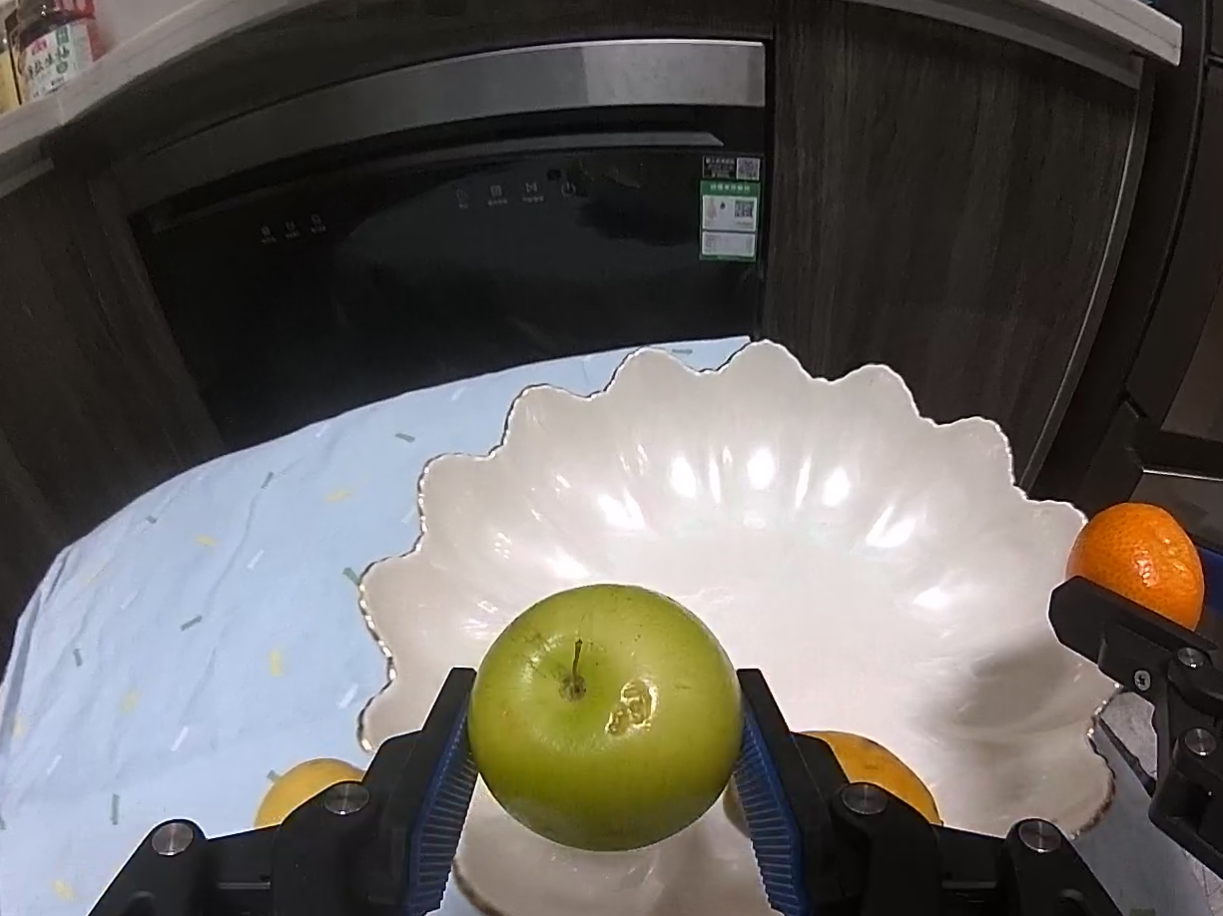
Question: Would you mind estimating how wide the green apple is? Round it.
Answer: about 2 inches

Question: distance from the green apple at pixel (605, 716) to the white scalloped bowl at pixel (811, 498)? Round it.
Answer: about 9 inches

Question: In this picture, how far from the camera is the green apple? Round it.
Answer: about 3 inches

